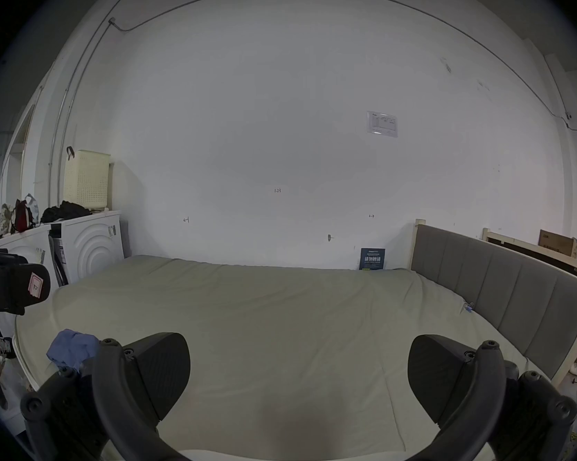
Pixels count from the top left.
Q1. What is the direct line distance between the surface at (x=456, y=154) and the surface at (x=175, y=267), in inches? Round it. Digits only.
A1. 84

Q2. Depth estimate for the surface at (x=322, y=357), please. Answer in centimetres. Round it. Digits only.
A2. 45

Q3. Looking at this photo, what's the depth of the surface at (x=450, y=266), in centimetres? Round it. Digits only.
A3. 73

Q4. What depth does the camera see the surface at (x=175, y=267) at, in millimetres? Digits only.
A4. 1052

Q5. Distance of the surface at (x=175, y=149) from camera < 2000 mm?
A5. Yes.

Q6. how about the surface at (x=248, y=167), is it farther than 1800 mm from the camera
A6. No.

